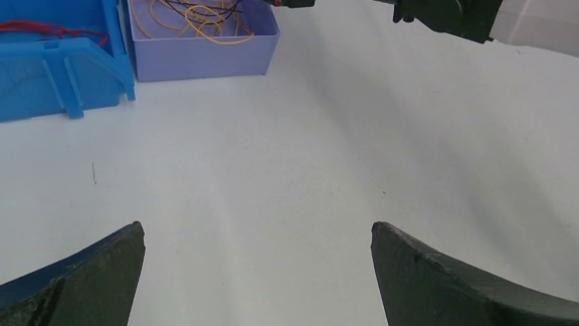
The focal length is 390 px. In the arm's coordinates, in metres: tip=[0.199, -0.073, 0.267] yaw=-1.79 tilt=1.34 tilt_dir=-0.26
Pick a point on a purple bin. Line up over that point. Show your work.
Purple bin: pixel (164, 56)
Spot straight below the gripper: (207, 318)
Gap right in the image ~ -0.068 m
Gap up in the image ~ 0.275 m
Image right, in the arm's axes = (cos(yaw), sin(yaw)) = (cos(-1.79), sin(-1.79)) = (-0.217, -0.976)
Image up, in the arm's axes = (-sin(yaw), cos(yaw)) = (0.976, -0.217)
Move = gap right * image right + gap up * image up = -0.068 * (-0.217, -0.976) + 0.275 * (0.976, -0.217) = (0.283, 0.007) m
Goal = tip + move = (0.199, -0.073) + (0.283, 0.007) = (0.482, -0.066) m
Distance to move = sqrt(0.283**2 + 0.007**2) = 0.283 m
Lined up before moving (within 0.02 m)? 0.283 >= 0.02, so no
